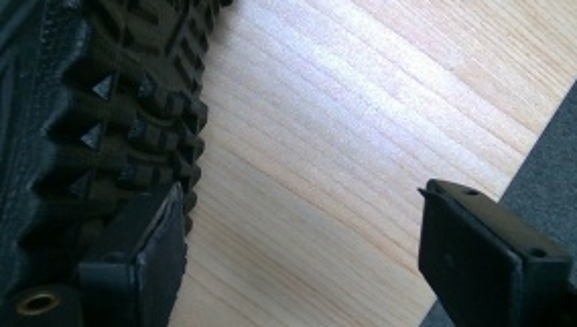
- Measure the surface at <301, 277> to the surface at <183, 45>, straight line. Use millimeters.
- ~92 millimeters
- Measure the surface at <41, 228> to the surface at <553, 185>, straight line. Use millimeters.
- ~1023 millimeters
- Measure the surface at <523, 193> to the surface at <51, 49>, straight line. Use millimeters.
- ~980 millimeters
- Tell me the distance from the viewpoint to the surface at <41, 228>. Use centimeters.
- ~7.2 centimeters
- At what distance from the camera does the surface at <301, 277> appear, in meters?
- ~0.163 meters
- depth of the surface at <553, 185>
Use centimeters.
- ~91.6 centimeters
